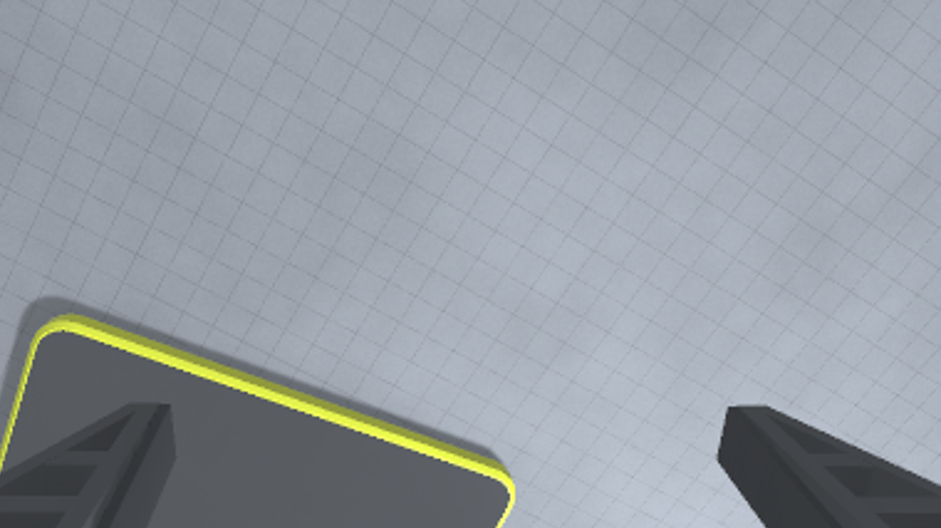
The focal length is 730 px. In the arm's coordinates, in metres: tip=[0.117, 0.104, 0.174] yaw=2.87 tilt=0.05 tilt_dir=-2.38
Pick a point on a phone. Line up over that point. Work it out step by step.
Phone: at (276, 484)
Going straight down, the gripper lands at: (401, 221)
Offset right in the image ≈ -0.035 m
Offset up in the image ≈ -0.075 m
Image right, in the arm's axes = (cos(yaw), sin(yaw)) = (cos(2.87), sin(2.87)) = (-0.963, 0.268)
Image up, in the arm's axes = (-sin(yaw), cos(yaw)) = (-0.268, -0.963)
Move = offset right · image right + offset up · image up = -0.035 · (-0.963, 0.268) + (-0.075) · (-0.268, -0.963) = (0.054, 0.063) m
New position = tip + move = (0.117, 0.104) + (0.054, 0.063) = (0.171, 0.167) m
Length of the move = √(0.054² + 0.063²) = 0.083 m
Lined up before the move (within 0.02 m)? 0.083 ≥ 0.02, so no
